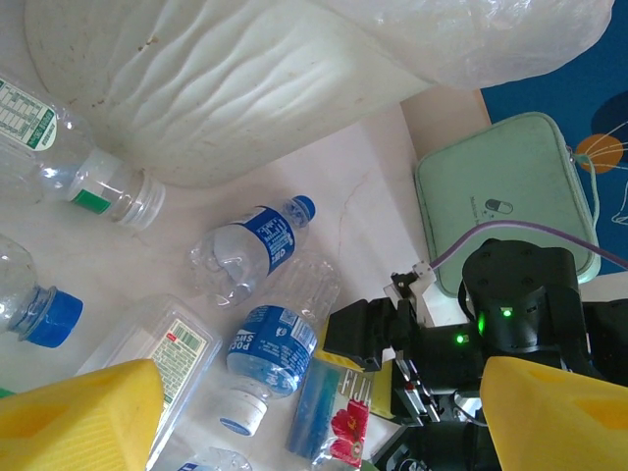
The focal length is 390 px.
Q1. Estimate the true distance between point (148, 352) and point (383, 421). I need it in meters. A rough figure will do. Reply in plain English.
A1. About 0.32 metres apart.

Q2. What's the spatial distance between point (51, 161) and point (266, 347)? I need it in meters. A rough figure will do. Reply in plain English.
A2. Approximately 0.18 metres.

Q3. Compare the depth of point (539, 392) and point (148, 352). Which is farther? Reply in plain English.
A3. Point (148, 352) is further.

